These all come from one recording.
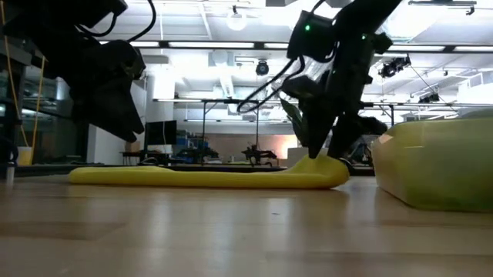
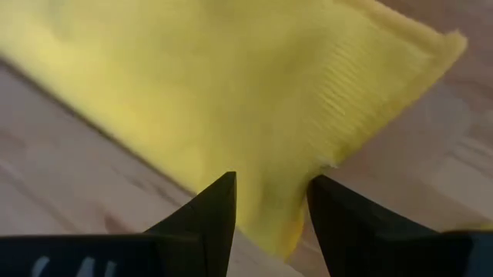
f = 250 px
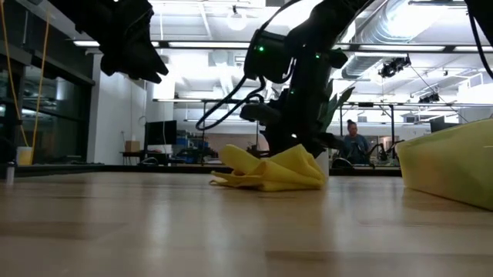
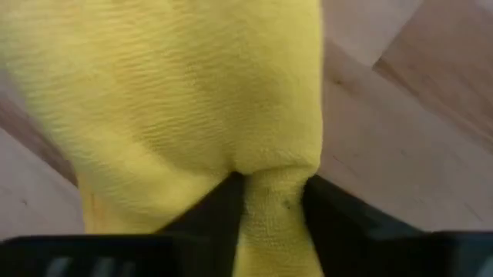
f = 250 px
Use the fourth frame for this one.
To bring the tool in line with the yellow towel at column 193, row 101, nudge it left.
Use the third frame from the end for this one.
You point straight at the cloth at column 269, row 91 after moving 0.1 centimeters left and 3.3 centimeters up.
